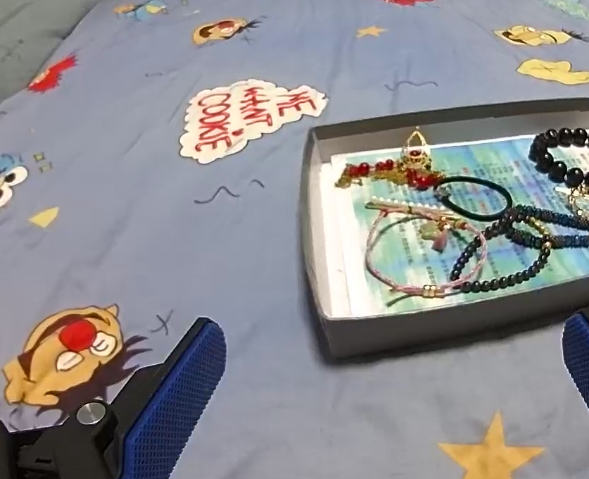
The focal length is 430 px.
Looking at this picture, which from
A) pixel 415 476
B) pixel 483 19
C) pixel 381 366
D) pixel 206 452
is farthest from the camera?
pixel 483 19

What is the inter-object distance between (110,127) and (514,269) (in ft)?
1.40

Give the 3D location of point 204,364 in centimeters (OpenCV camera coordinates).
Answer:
(-2.4, 3.2, 10.6)

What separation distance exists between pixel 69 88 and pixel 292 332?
0.52 meters

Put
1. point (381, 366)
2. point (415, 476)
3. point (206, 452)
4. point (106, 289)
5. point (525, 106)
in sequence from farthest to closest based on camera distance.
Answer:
point (525, 106) → point (106, 289) → point (381, 366) → point (206, 452) → point (415, 476)

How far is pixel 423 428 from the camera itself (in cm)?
19.1

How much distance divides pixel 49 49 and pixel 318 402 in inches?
32.05

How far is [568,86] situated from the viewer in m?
0.39

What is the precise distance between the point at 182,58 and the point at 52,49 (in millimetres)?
350

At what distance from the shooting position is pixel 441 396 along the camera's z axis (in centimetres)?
20.0

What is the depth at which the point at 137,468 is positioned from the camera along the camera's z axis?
0.230ft

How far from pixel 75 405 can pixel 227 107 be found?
1.082ft

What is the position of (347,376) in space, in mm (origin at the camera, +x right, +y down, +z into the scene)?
(25, 72, 220)

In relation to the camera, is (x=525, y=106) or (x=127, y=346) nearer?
(x=127, y=346)

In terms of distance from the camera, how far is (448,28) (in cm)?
55.4

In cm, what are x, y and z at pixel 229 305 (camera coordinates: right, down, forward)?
(-4.2, 4.1, 26.9)

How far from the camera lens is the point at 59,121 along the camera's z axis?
1.567 ft

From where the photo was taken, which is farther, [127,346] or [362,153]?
[362,153]

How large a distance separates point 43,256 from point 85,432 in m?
0.31

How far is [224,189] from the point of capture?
347 millimetres

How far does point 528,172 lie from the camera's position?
306mm

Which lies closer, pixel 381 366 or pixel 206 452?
pixel 206 452

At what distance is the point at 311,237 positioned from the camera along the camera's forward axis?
26.8 centimetres
